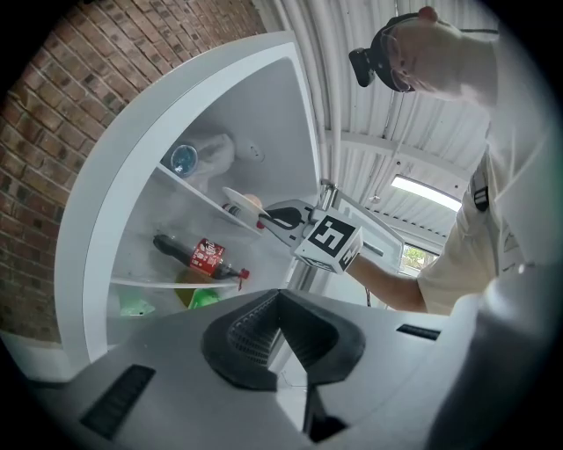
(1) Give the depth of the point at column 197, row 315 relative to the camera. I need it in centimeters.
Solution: 6.3 cm
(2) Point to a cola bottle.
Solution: column 198, row 256
